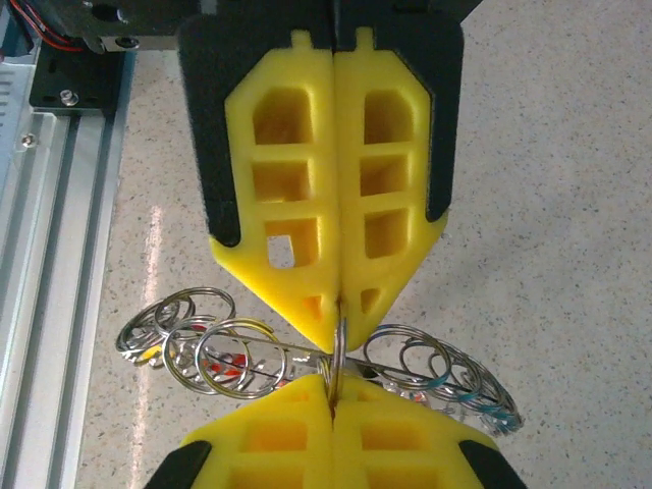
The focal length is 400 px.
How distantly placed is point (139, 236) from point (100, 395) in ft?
0.40

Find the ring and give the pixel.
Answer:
[335, 351]

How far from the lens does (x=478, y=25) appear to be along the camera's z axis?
1.408 ft

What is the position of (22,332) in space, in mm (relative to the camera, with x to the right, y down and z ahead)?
(-228, 63, 295)

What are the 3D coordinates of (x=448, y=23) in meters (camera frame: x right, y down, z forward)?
(0.023, -0.042, 0.074)

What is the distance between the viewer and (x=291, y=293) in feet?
0.26

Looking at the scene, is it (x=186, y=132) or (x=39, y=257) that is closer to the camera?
(x=39, y=257)

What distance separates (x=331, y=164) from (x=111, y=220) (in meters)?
0.31

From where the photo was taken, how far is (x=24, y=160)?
1.103 feet

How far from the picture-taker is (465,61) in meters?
0.41

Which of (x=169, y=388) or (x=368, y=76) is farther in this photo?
(x=169, y=388)

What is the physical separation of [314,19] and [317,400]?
0.07 metres

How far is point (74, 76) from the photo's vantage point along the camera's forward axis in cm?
35.2

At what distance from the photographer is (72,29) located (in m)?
0.09

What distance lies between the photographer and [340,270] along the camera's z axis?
0.08 m

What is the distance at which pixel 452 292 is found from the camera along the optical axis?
335 millimetres

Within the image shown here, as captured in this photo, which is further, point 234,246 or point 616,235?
point 616,235

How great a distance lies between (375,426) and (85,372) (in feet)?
0.97
